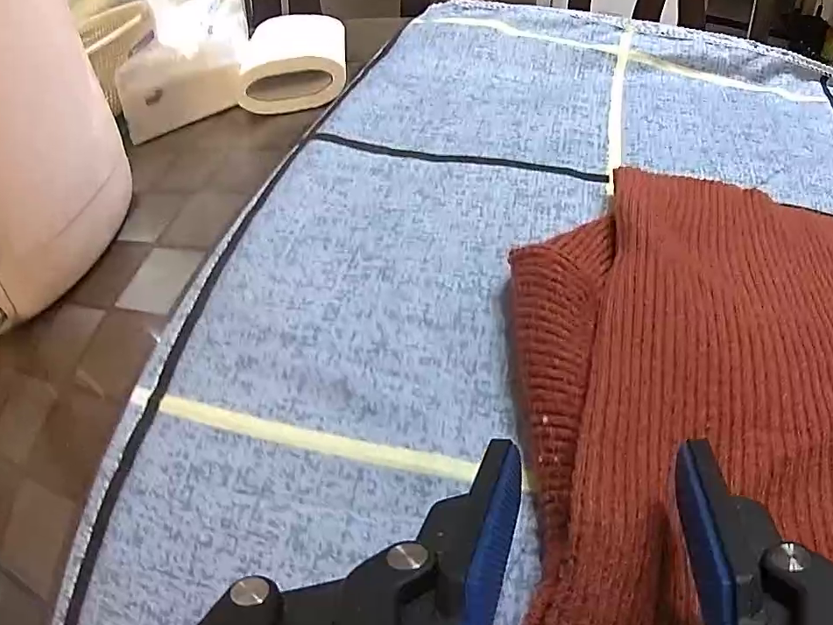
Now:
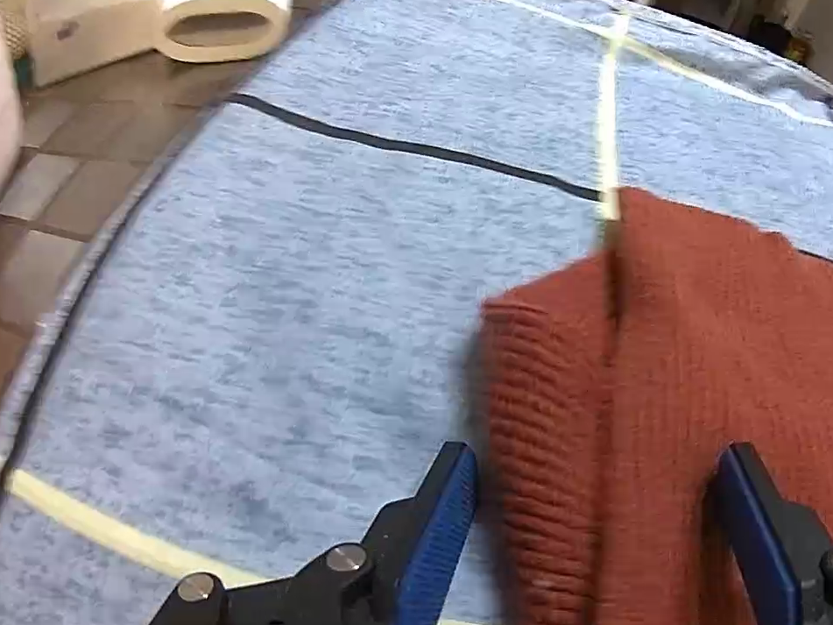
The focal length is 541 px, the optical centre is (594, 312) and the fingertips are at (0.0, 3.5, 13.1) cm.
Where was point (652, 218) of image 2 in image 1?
[639, 187]
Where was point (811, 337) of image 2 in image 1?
[786, 268]
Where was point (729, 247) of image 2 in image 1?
[708, 204]
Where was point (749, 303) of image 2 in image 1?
[726, 246]
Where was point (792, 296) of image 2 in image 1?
[768, 239]
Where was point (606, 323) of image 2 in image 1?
[601, 259]
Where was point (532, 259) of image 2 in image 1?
[550, 226]
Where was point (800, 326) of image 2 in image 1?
[775, 261]
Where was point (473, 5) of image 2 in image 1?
[497, 42]
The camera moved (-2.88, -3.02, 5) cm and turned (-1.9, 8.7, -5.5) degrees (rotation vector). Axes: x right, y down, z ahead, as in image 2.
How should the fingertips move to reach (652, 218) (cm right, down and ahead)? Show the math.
Match in image 1: (639, 187)
Lens distortion: small
With the camera's turn undone = (639, 187) rotated by (1.9, -8.7, 5.5) degrees = (570, 169)
Disparity in x = 570 − 652 = -82 px
Pixels from centre = 570 − 594 = -24 px
Depth = (focal length × move right − pixels from centre × move ahead) ÷ disparity = (541 × (-2.88) − (-24) × 5) ÷ (-82) = (-1558.08 − (-120)) ÷ (-82) = -1438.08 ÷ (-82) = 17.5 cm
Right of the camera = (x − centre x) × depth ÷ focal length = (652 − 594) × 17.5 ÷ 541 = 1.9 cm
Down from the camera = (y − centre y) × depth ÷ focal length = (218 − 312) × 17.5 ÷ 541 = -3.0 cm
From the fingertips = (right, down, depth) − fingertips = (1.9, -3.0, 17.5) − (0.0, 3.5, 13.1) = (1.9, -6.5, 4.4) cm
Between the fingers? no
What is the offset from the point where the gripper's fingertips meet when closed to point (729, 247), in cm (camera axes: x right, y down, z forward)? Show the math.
Match in image 1: (708, 204)
Lens distortion: small
With the camera's turn undone = (708, 204) rotated by (1.9, -8.7, 5.5) degrees = (635, 195)
Disparity in x = 635 − 729 = -94 px
Pixels from centre = 635 − 594 = 41 px
Depth = (focal length × move right − pixels from centre × move ahead) ÷ disparity = (541 × (-2.88) − 41 × 5) ÷ (-94) = (-1558.08 − 205) ÷ (-94) = -1763.08 ÷ (-94) = 18.8 cm
Right of the camera = (x − centre x) × depth ÷ focal length = (729 − 594) × 18.8 ÷ 541 = 4.7 cm
Down from the camera = (y − centre y) × depth ÷ focal length = (247 − 312) × 18.8 ÷ 541 = -2.3 cm
From the fingertips = (right, down, depth) − fingertips = (4.7, -2.3, 18.8) − (0.0, 3.5, 13.1) = (4.7, -5.8, 5.7) cm
Between the fingers? no
